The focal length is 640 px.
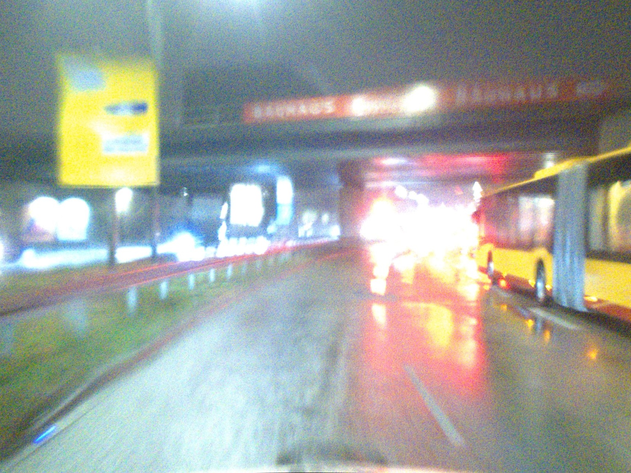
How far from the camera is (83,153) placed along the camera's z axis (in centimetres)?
1536

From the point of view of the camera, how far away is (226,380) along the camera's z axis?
263 inches

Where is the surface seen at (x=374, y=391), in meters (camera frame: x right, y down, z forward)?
(0.59, 1.48, 6.37)

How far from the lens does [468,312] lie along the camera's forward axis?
13.0 m

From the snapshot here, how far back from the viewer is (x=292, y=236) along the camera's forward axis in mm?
29514

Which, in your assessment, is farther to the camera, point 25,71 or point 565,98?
point 565,98

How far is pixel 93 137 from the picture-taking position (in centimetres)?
1532

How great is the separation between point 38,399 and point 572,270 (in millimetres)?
10215

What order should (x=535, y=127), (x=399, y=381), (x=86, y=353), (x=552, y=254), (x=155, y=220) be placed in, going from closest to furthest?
(x=399, y=381), (x=86, y=353), (x=552, y=254), (x=155, y=220), (x=535, y=127)

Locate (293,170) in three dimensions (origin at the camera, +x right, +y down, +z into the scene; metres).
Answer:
(-1.01, -2.90, 29.40)

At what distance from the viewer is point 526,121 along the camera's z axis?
30.5 m

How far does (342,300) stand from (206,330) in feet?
16.9

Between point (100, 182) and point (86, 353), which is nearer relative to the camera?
point (86, 353)

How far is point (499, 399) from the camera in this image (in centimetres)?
627

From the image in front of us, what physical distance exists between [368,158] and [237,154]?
7772 mm

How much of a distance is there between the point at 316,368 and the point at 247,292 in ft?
25.8

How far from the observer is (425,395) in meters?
6.41

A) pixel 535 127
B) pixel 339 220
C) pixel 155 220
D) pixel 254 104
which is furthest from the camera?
pixel 339 220

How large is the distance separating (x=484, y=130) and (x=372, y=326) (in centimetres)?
2237

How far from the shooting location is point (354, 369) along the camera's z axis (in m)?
7.43

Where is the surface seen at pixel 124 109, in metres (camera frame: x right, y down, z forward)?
(-4.59, -2.91, 15.23)

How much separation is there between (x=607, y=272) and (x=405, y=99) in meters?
20.8

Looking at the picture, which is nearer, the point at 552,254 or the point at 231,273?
the point at 552,254
